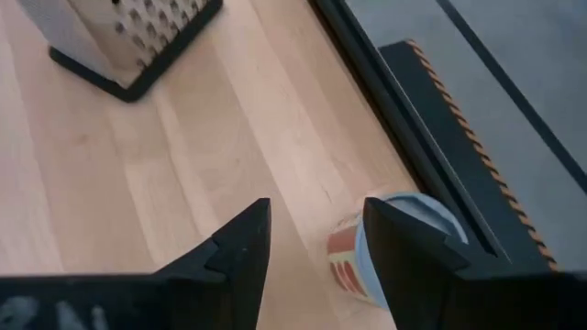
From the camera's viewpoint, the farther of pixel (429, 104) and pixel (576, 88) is pixel (576, 88).
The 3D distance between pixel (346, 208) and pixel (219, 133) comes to 4.3 inches.
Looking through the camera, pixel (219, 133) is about 8.9 inches away.
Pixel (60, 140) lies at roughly 8.2 inches from the camera.
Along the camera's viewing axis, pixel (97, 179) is 8.0 inches out.
